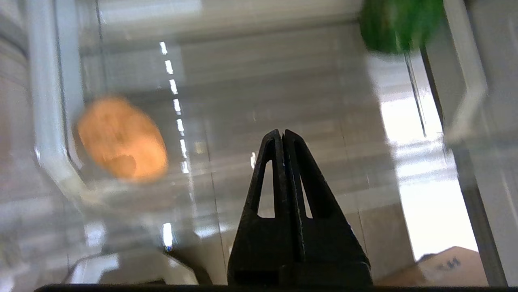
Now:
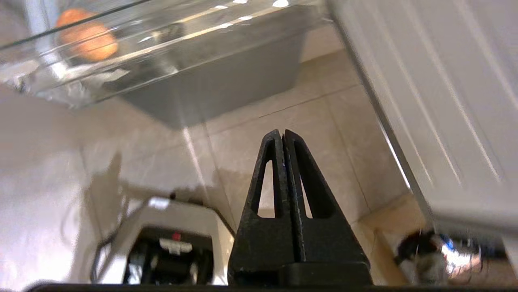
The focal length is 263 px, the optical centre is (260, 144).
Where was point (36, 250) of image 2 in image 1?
out of view
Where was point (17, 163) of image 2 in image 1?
out of view
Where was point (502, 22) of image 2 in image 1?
out of view
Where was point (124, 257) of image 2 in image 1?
out of view
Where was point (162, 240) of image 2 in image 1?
out of view
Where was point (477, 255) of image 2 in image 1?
out of view
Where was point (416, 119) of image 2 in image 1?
out of view
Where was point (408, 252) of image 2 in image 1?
out of view
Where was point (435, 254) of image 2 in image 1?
out of view
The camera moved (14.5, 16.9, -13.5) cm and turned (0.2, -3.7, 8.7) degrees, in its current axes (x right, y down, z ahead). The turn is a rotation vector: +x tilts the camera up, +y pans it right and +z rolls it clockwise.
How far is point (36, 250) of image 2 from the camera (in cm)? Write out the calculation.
Match in image 1: out of view, so can't triangulate
Estimated depth ≈ 126.8 cm
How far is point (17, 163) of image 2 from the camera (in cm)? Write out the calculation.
Match in image 1: out of view, so can't triangulate
Estimated depth ≈ 131.7 cm
